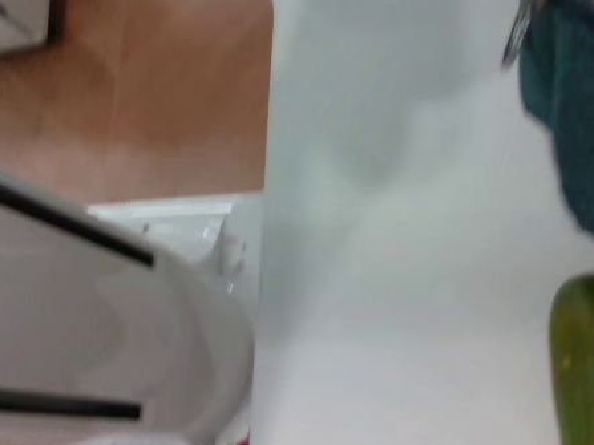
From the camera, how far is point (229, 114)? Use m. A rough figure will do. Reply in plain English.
The camera is separated from point (229, 114) by 1.6 m.

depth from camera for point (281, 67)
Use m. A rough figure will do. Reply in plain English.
Point (281, 67) has a depth from the camera of 0.4 m.

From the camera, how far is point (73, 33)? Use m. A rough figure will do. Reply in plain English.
The camera is separated from point (73, 33) by 1.8 m.

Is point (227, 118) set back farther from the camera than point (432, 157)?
yes

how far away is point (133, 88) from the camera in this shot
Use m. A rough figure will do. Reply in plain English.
The camera's distance to point (133, 88) comes out to 1.7 m.

